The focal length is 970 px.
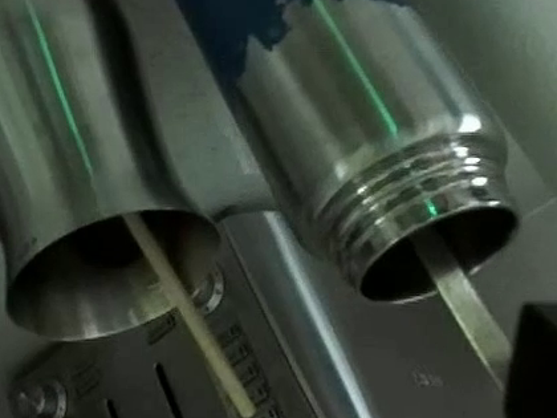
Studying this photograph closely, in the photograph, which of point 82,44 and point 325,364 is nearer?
point 82,44

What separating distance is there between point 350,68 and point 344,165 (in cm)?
3.3

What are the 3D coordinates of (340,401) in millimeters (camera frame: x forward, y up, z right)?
(579, -111, 33)

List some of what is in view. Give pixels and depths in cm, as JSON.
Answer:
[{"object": "blue-and-silver flask", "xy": [334, 48], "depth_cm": 32.6}, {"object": "silver bottle", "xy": [37, 73], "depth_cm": 34.6}]

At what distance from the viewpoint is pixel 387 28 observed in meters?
0.332

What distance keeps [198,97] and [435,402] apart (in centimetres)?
24.7

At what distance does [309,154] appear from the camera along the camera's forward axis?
0.319m

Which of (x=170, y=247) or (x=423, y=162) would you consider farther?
(x=170, y=247)

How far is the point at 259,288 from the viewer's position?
60.0 cm

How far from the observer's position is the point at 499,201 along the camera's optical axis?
315mm

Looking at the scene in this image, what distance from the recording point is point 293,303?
0.604 meters

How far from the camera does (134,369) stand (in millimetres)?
648

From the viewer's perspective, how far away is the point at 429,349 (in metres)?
0.664

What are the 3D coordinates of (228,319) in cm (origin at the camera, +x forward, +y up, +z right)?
(60.2, -6.7, -3.1)

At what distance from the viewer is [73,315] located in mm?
366

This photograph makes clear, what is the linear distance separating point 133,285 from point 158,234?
0.084 feet

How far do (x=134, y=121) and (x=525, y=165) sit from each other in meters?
0.450
